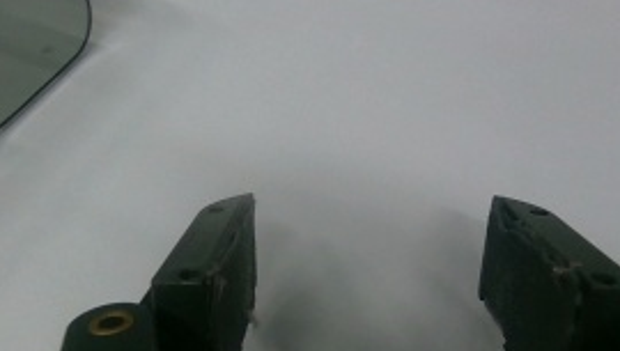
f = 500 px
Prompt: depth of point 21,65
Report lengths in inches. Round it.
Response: 6 in

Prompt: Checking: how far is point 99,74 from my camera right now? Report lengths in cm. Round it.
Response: 16 cm

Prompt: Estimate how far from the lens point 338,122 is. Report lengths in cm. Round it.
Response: 15 cm

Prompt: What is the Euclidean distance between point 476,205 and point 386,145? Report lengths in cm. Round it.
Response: 3 cm

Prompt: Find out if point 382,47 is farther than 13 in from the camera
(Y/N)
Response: N

